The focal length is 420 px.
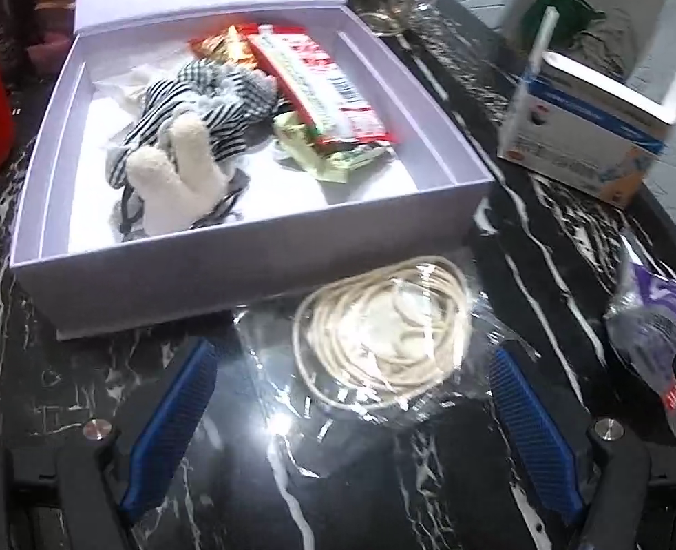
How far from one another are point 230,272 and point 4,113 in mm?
229

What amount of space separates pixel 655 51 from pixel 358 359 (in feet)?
2.08

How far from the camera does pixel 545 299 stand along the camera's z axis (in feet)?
0.74

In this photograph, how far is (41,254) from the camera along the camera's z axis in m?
0.16

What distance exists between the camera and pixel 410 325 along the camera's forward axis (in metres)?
0.18

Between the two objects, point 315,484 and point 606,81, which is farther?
point 606,81

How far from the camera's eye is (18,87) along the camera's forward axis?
275 mm

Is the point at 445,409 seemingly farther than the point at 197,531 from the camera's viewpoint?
Yes

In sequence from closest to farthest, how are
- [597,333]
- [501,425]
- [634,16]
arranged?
1. [501,425]
2. [597,333]
3. [634,16]

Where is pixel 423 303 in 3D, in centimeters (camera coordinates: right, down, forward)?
(3.9, 1.3, 19.1)

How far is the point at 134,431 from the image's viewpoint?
0.257ft

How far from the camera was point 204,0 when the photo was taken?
26.1 cm

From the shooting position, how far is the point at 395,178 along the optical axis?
0.857 ft

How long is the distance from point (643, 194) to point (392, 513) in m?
0.34

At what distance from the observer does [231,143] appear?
223 millimetres

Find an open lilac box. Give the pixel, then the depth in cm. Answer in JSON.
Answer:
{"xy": [255, 238], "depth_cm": 16.5}

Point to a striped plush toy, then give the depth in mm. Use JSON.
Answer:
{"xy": [193, 135], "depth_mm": 178}

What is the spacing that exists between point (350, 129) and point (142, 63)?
18.2 cm

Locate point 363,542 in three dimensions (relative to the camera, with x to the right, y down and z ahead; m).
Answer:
(0.009, 0.109, 0.147)
